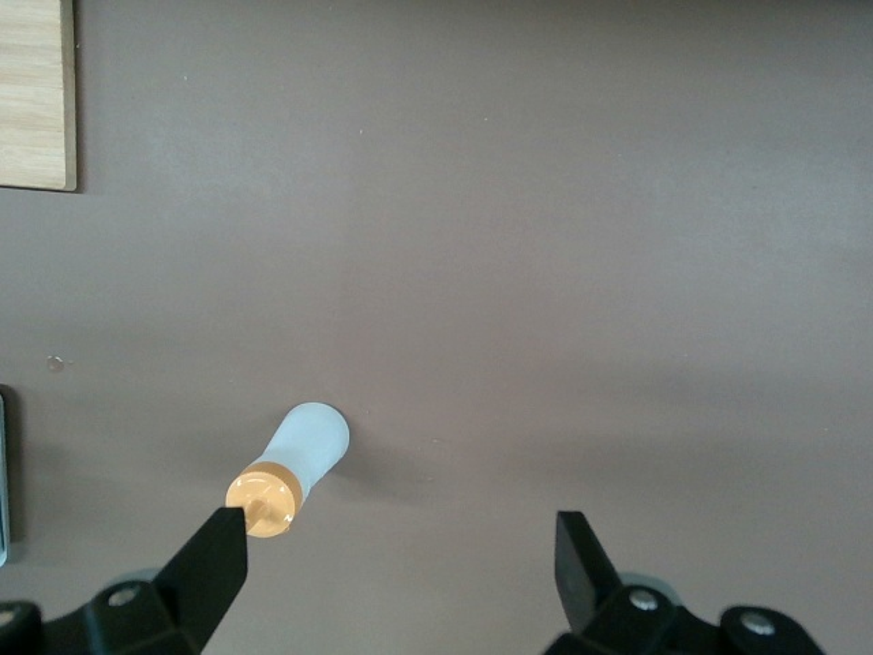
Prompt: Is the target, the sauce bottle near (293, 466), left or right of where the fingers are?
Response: Left

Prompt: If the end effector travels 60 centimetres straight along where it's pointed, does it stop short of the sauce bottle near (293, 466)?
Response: Nope

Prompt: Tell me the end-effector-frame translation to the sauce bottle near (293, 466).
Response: Left: 10.1 centimetres, down: 7.5 centimetres and forward: 24.1 centimetres

